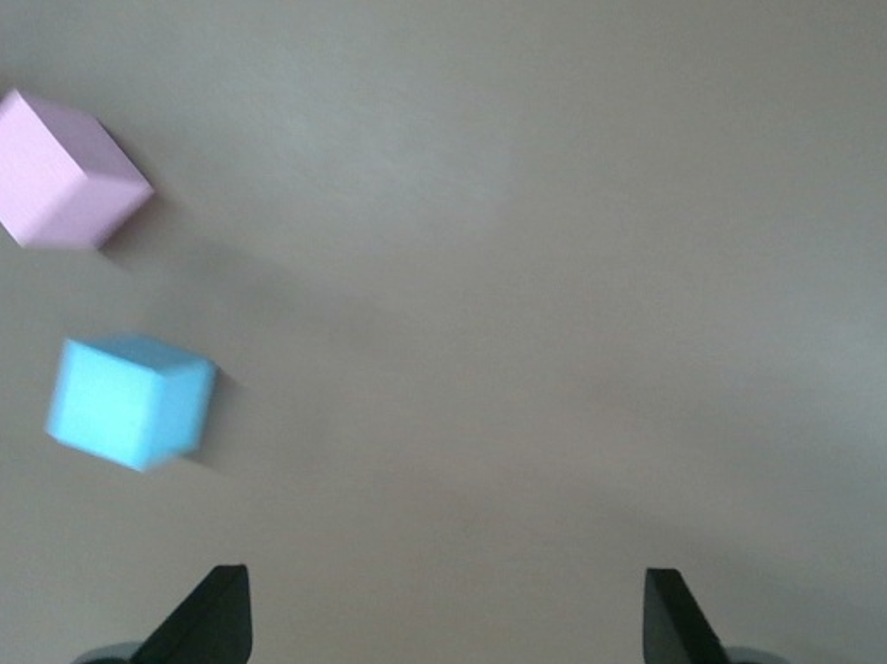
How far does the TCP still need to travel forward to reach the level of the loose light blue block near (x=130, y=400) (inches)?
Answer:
8.9
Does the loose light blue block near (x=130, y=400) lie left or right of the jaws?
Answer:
left
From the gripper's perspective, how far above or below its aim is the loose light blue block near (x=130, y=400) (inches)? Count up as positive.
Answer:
0.6
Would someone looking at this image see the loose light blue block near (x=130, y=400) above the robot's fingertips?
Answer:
yes
